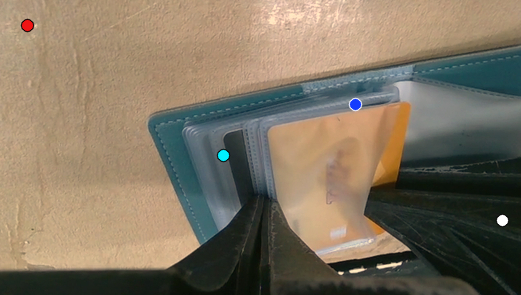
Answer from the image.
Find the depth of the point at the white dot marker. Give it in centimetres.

11.1 centimetres

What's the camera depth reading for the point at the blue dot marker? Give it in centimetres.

13.0 centimetres

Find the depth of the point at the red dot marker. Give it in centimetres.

10.3 centimetres

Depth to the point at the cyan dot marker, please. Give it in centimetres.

13.5 centimetres

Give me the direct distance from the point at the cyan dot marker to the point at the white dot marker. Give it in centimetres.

10.0 centimetres

